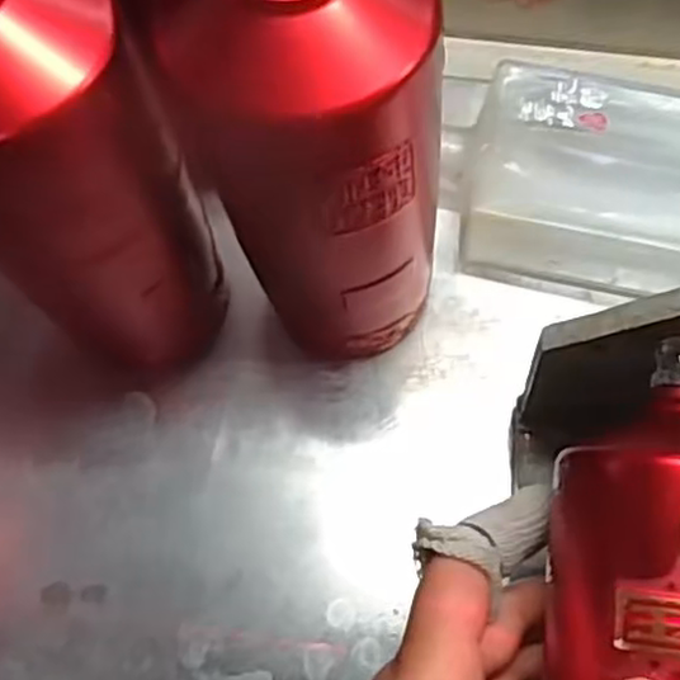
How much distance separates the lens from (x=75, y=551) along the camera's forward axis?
378 mm

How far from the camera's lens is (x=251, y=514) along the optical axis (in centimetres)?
37.6

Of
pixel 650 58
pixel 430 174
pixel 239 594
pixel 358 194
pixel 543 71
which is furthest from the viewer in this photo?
pixel 650 58

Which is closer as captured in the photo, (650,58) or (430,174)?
(430,174)

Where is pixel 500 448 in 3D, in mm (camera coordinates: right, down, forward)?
(73, 49, 380)

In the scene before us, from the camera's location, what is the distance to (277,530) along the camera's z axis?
1.220 ft

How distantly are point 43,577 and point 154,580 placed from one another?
4.7 centimetres

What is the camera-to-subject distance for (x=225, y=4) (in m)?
0.252

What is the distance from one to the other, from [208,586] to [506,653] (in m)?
0.145

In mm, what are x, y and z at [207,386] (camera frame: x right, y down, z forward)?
(-61, 22, 404)

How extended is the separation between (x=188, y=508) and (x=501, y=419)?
145 mm

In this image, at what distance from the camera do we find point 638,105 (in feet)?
1.259

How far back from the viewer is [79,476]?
1.289ft

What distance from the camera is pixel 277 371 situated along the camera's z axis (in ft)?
1.319

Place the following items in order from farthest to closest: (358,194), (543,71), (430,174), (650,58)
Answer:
(650,58) → (543,71) → (430,174) → (358,194)

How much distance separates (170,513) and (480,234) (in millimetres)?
186

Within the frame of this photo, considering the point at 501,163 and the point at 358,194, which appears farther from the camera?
the point at 501,163

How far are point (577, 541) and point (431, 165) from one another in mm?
144

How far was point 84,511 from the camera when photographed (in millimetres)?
385

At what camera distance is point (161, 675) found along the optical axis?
352 mm

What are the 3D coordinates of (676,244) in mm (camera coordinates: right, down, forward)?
(147, -42, 361)

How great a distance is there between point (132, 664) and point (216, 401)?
0.383ft

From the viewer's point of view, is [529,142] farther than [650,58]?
No
